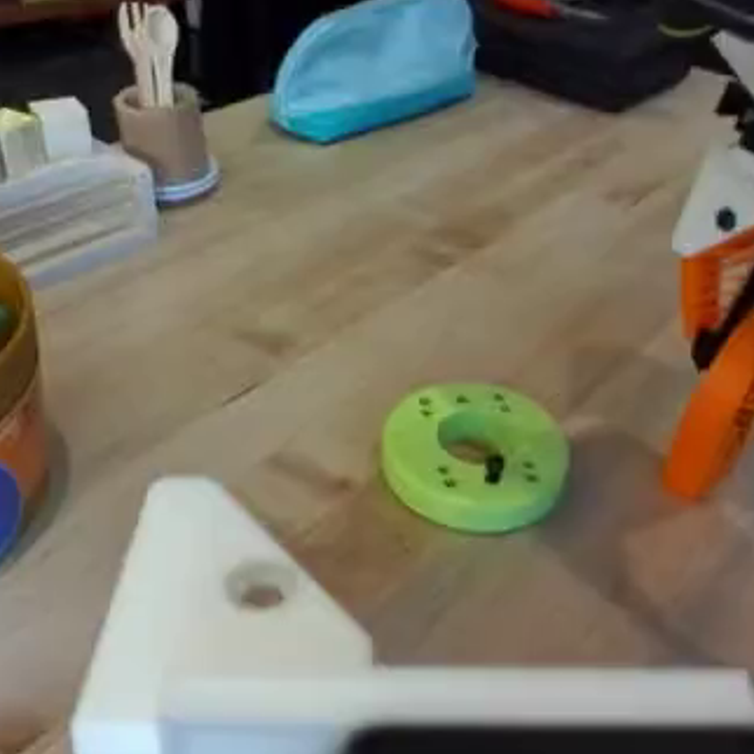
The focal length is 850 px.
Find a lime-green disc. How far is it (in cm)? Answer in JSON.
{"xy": [474, 439], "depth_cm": 42.3}
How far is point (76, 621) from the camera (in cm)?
33.5
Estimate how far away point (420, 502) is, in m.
0.383
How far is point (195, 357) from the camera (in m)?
0.475
